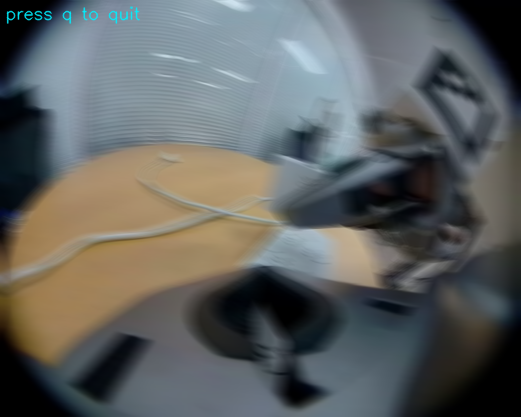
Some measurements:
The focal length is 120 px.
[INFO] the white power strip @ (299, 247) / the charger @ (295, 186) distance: 9.0cm
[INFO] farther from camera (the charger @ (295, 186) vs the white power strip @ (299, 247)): the white power strip
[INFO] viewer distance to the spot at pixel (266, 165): 64.0cm
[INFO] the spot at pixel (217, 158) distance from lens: 46.7cm
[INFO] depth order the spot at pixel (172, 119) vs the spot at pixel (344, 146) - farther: the spot at pixel (344, 146)
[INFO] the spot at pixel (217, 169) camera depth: 36.9cm
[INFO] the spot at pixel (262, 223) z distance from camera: 20.2cm
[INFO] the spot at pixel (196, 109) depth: 53.4cm
